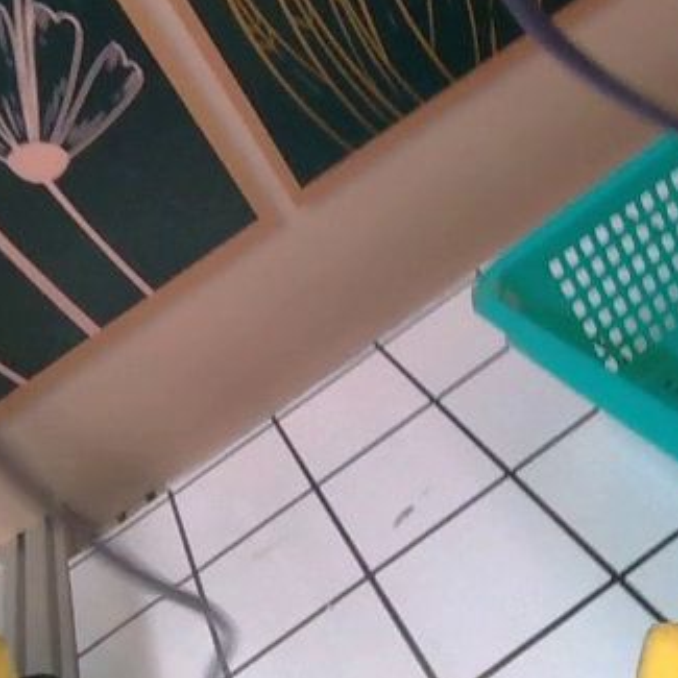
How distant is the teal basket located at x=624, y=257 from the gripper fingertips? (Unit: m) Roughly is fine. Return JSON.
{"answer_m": 0.41}
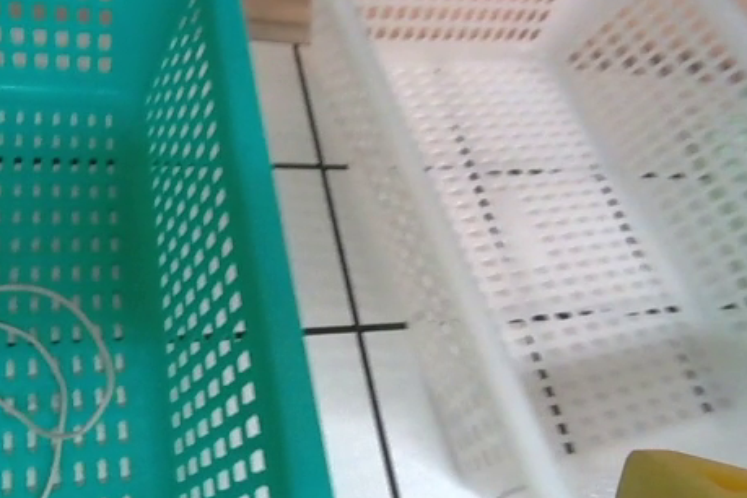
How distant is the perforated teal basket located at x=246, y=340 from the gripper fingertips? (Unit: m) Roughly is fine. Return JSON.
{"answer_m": 0.11}
